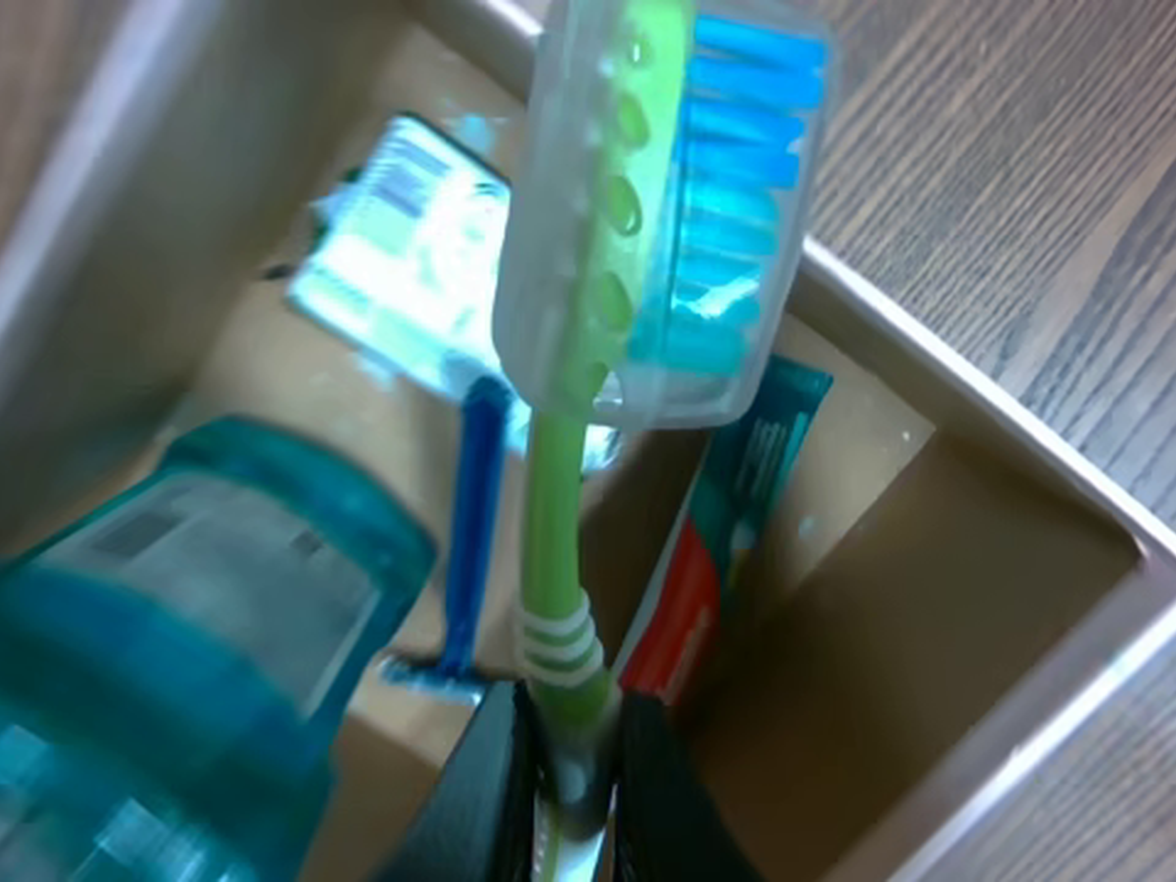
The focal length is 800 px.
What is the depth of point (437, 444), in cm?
23.1
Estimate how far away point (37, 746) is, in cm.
10.6
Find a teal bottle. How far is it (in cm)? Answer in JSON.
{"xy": [82, 701], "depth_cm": 11.5}
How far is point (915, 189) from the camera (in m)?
0.212
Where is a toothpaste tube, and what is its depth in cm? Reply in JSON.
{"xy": [746, 466], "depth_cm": 22.0}
